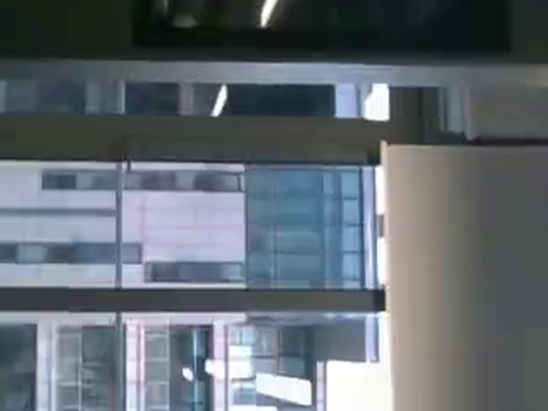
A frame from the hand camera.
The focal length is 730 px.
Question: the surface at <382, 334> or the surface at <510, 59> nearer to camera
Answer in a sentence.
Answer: The surface at <510, 59> is in front.

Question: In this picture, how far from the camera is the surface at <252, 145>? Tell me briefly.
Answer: Somewhere near 305cm.

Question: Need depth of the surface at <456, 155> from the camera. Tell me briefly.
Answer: Roughly 303cm from the viewpoint.

